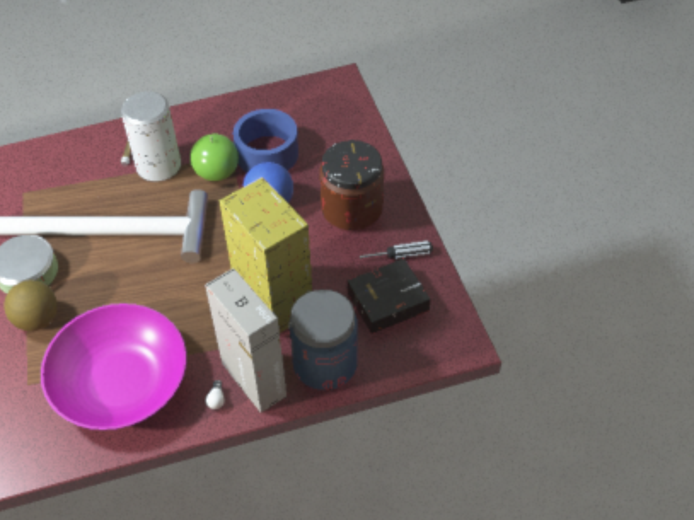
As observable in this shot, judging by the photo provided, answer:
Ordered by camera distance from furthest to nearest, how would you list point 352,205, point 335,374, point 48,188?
point 48,188, point 352,205, point 335,374

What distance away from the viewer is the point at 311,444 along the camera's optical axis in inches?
81.29

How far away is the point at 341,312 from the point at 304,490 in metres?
1.005

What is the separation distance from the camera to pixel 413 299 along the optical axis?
3.955 feet

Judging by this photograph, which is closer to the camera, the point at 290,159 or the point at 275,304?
the point at 275,304

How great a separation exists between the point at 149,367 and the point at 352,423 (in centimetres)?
98.5

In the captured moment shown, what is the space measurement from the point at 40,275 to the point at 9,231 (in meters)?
0.112

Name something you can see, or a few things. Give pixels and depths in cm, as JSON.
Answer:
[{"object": "jar", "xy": [324, 340], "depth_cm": 107.2}, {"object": "box", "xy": [387, 295], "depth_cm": 120.9}, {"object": "bowl", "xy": [113, 367], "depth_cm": 117.3}]

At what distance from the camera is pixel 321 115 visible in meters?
1.449

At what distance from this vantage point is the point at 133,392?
1151 millimetres

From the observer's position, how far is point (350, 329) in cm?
108.4

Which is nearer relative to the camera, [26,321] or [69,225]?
[26,321]

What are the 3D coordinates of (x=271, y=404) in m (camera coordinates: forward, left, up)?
(1.143, 0.091, -0.177)

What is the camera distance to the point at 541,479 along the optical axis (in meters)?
2.015

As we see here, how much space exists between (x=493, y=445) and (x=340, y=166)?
40.26 inches

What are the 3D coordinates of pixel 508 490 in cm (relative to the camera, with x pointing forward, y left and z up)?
(200.1, -34.0, -48.4)

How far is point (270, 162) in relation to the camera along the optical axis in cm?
130.4

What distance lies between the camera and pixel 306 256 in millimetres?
1126
